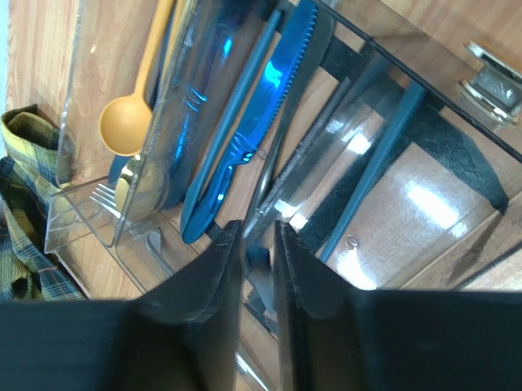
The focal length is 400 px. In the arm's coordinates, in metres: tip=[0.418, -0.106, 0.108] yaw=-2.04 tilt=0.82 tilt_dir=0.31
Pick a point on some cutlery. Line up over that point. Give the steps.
Cutlery: pixel (240, 142)
Where the gripper would land: (358, 173)
Error right in the picture: about -0.080 m
Error up in the picture: about 0.008 m
Picture right, in the arm's axes = (cos(yaw), sin(yaw)) = (cos(-2.04), sin(-2.04)) = (-0.452, -0.892)
Picture up, in the arm's axes = (-sin(yaw), cos(yaw)) = (0.892, -0.452)
Move = error right * picture right + error up * picture up = -0.080 * (-0.452, -0.892) + 0.008 * (0.892, -0.452) = (0.043, 0.068) m
Target = tip + move = (0.418, -0.106) + (0.043, 0.068) = (0.461, -0.038) m
Distance to move = sqrt(0.043^2 + 0.068^2) = 0.080 m
Lined up to begin with (within 0.02 m)? 0.080 >= 0.02, so no
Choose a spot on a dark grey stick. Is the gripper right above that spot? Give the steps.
Dark grey stick: pixel (308, 147)
Where the gripper would land: (358, 173)
Error right in the picture: about -0.031 m
Error up in the picture: about 0.011 m
Picture right, in the arm's axes = (cos(yaw), sin(yaw)) = (cos(-2.04), sin(-2.04)) = (-0.452, -0.892)
Picture up, in the arm's axes = (-sin(yaw), cos(yaw)) = (0.892, -0.452)
Move = error right * picture right + error up * picture up = -0.031 * (-0.452, -0.892) + 0.011 * (0.892, -0.452) = (0.024, 0.023) m
Target = tip + move = (0.418, -0.106) + (0.024, 0.023) = (0.442, -0.083) m
Distance to move = sqrt(0.024^2 + 0.023^2) = 0.033 m
Lined up (within 0.02 m)? 0.033 >= 0.02, so no
